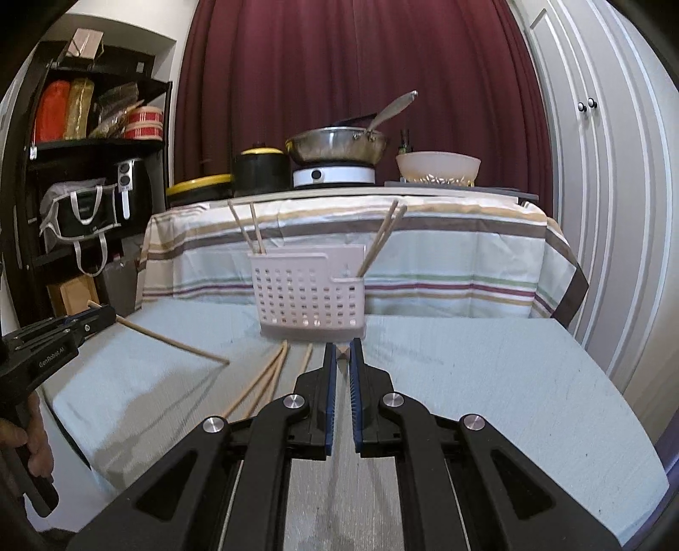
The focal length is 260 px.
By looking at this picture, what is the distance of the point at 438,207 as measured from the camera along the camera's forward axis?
1.671 ft

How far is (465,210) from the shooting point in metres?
0.493

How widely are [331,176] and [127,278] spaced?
0.892m

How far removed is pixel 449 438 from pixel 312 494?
0.185 meters

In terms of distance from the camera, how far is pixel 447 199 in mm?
521

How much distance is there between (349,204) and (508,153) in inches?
28.99

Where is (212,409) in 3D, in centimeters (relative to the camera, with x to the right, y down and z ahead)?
(-16.0, 15.3, 26.6)

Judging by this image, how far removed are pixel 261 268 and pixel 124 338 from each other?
374 millimetres

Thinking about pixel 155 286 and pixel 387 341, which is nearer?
pixel 387 341

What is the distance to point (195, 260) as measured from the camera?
2.288 ft

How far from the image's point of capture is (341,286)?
1.293ft

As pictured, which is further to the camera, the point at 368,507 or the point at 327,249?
the point at 327,249

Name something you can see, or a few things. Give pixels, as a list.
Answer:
- chopstick [342, 352]

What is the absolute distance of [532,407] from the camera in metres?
0.227

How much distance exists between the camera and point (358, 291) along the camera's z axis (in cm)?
39.8

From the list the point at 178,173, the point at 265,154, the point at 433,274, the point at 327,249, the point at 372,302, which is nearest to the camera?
the point at 327,249

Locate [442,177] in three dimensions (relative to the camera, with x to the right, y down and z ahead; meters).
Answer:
(0.248, -0.267, 0.565)

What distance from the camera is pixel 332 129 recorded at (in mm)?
595
